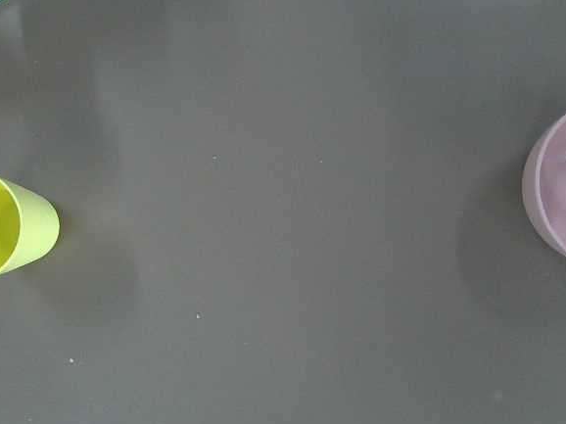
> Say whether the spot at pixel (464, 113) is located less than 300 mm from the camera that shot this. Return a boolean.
False
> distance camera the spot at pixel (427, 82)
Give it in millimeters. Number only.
394
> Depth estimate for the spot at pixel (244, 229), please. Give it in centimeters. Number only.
37.9
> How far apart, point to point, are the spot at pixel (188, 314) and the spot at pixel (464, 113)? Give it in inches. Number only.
11.4
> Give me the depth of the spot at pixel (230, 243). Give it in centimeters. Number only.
37.8
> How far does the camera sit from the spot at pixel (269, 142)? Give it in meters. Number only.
0.383
